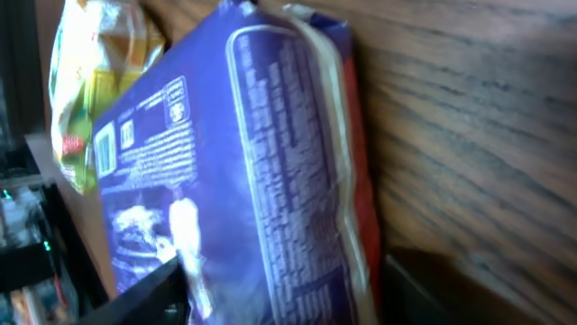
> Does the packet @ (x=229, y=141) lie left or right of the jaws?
Left.
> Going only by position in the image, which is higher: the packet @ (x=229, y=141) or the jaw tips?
The packet @ (x=229, y=141).
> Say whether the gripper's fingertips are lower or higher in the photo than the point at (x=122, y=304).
Higher.
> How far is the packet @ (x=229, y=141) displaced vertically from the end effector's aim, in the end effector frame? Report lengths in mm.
Up by 47 mm.
